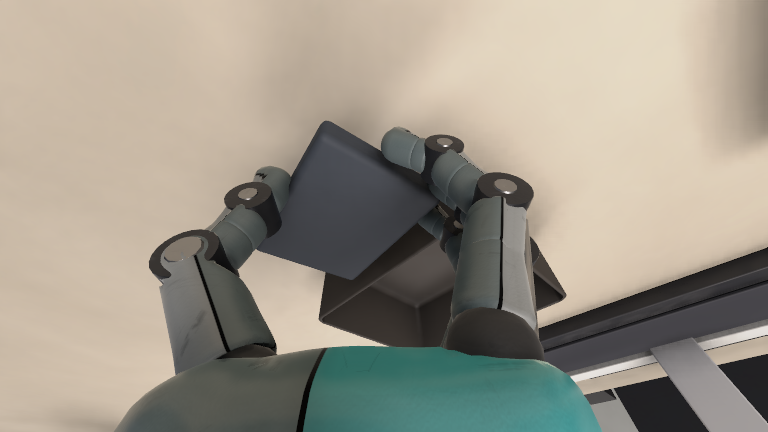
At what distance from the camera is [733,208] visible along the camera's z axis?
0.23m

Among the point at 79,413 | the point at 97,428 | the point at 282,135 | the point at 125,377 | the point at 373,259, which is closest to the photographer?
the point at 373,259

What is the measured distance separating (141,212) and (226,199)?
17.6 centimetres

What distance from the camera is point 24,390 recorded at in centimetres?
46.7

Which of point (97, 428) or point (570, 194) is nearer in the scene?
point (570, 194)

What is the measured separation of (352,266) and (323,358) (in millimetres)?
114

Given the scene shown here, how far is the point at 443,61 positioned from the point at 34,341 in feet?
1.90

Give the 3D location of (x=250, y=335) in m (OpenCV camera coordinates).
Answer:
(-0.030, 0.027, 0.061)

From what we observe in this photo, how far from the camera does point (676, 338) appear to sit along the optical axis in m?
0.35

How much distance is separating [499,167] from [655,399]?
1524mm

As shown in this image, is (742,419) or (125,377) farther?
(125,377)

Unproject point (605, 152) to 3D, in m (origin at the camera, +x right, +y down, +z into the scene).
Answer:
(0.155, -0.045, 0.189)

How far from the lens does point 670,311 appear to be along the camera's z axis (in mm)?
310

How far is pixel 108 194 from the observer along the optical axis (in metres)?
0.20

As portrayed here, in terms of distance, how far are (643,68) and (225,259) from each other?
230 millimetres

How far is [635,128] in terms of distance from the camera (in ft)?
0.58

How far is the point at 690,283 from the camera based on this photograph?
0.960 feet

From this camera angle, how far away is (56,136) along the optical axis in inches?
6.60

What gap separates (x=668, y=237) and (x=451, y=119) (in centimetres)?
25.4

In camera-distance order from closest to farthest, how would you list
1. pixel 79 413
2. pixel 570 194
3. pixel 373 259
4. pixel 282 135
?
pixel 373 259 < pixel 282 135 < pixel 570 194 < pixel 79 413

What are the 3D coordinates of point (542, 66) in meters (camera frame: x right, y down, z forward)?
(0.089, -0.084, 0.151)

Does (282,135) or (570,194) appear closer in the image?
(282,135)

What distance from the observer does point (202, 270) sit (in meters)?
0.07
